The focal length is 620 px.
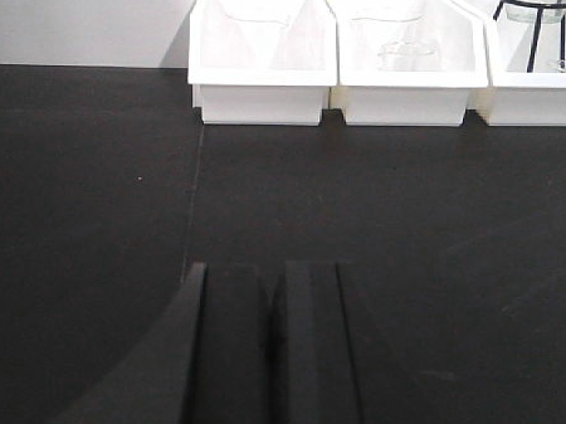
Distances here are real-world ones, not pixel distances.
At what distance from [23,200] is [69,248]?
0.291ft

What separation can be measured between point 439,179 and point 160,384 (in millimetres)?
521

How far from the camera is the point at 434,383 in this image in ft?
1.18

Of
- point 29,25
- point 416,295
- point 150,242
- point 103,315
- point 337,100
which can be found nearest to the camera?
point 103,315

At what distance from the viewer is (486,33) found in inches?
25.92

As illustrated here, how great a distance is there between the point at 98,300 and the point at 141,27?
512 mm

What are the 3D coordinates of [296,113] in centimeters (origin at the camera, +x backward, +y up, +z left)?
(-66.9, 10.6, -1.4)

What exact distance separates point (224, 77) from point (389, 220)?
0.780ft

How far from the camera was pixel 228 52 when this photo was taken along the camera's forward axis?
2.366 ft

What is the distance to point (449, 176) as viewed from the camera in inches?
22.87

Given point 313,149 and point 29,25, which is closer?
point 313,149

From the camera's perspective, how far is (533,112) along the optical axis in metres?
0.69

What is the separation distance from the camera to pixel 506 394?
1.163ft

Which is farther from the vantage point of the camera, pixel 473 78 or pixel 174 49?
pixel 174 49

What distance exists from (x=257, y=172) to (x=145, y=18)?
1.182ft

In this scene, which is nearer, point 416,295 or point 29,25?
point 416,295

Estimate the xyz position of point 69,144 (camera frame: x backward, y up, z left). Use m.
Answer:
(-0.611, 0.067, 0.211)

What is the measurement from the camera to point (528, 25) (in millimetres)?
688

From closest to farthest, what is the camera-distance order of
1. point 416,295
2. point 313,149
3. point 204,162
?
1. point 416,295
2. point 204,162
3. point 313,149

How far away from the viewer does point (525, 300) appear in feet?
1.40

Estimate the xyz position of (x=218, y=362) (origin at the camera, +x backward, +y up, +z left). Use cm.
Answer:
(-9.1, -2.1, 0.9)

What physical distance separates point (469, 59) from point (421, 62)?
0.10 m

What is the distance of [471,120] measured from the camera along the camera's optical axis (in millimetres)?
707
